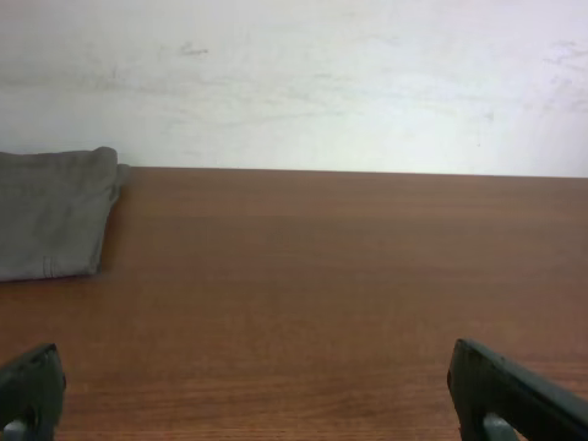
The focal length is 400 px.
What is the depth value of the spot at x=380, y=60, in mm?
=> 580 mm.
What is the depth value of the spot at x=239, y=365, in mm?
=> 305 mm.
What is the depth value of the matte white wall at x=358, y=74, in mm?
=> 584 mm.
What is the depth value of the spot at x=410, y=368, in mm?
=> 322 mm.
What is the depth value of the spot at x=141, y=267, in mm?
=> 393 mm.
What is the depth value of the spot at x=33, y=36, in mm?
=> 506 mm.
